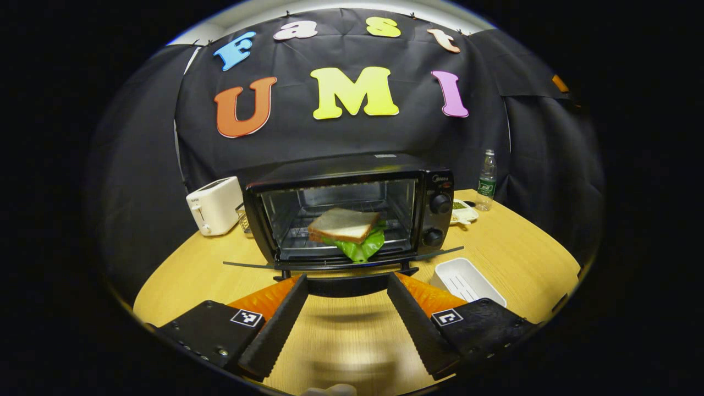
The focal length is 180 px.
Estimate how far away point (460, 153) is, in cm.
61.7
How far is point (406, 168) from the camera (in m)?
0.237
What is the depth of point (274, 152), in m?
0.566
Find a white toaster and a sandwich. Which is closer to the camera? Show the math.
White toaster: at (213, 201), depth ≈ 37.1 cm
Sandwich: at (345, 229), depth ≈ 27.9 cm
Comparison: 27.9 < 37.1
Closer: sandwich
